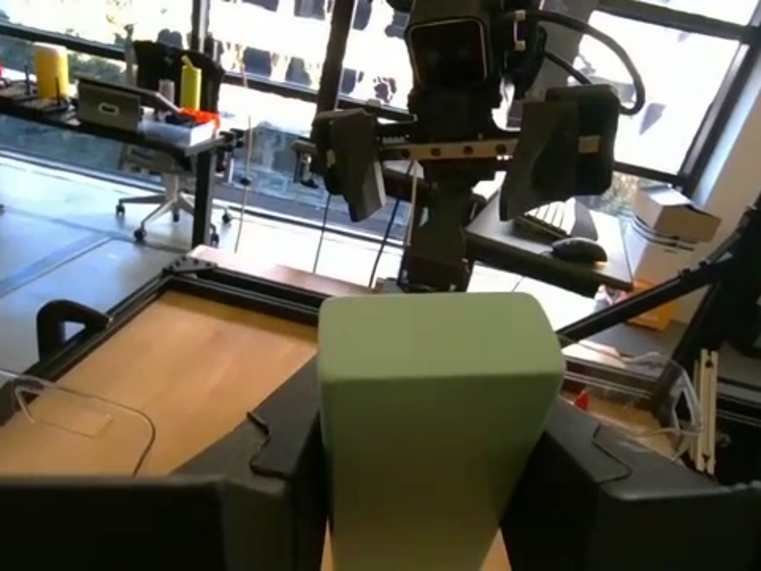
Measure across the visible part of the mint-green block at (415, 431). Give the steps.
Actual size ≈ 3.1 cm
Opposite edges: (322, 431), (541, 431)
Size in pixels = 541 - 322 = 219 px
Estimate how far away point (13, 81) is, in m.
2.03
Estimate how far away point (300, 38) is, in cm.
304.7
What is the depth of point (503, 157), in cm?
32.8
